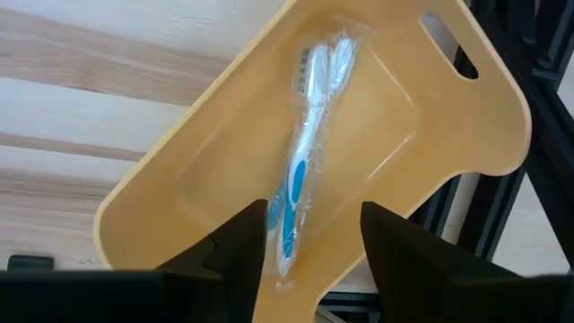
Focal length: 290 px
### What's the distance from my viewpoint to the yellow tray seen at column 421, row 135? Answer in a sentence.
The distance between the lens and the yellow tray seen at column 421, row 135 is 22.1cm.

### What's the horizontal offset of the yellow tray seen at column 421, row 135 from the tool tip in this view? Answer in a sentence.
With respect to the gripper tips, the lateral displacement of the yellow tray seen at column 421, row 135 is 9.3cm to the right.

